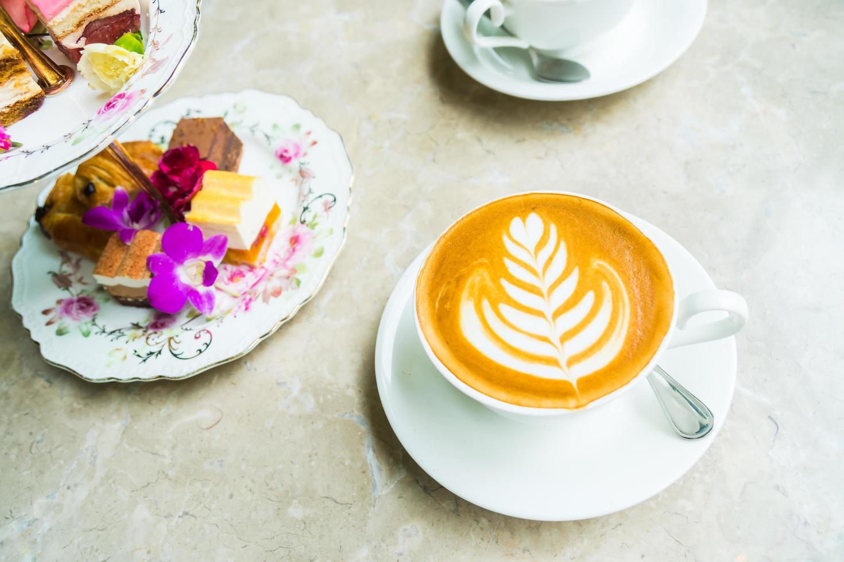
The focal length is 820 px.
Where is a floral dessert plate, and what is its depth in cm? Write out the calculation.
Location: (242, 292)
Edge pixels: (47, 360), (344, 151)
Size in pixels = sqrt((344 - 47)^2 + (360 - 151)^2) = 363 px
Actual size: about 18.0 cm
Depth = focal length * actual size / size in pixels = 820 * 18.0 / 363 = 40.7 cm
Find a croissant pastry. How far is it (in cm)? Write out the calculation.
Location: (91, 196)
Edge pixels: (52, 238), (147, 141)
Size in pixels = sqrt((147 - 52)^2 + (238 - 141)^2) = 136 px
Actual size: about 7.1 cm
Depth = focal length * actual size / size in pixels = 820 * 7.1 / 136 = 42.8 cm
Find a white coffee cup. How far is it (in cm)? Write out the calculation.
Location: (667, 343)
Edge pixels: (452, 383), (745, 303)
Size in pixels = sqrt((745 - 452)^2 + (383 - 303)^2) = 304 px
Actual size: about 11.2 cm
Depth = focal length * actual size / size in pixels = 820 * 11.2 / 304 = 30.2 cm
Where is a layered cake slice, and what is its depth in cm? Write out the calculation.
Location: (236, 213)
Edge pixels: (202, 176), (267, 247)
Size in pixels = sqrt((267 - 202)^2 + (247 - 176)^2) = 96 px
Actual size: about 4.7 cm
Depth = focal length * actual size / size in pixels = 820 * 4.7 / 96 = 40.1 cm
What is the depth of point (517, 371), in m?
0.307
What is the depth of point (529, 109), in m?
0.453
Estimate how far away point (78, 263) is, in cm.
42.6
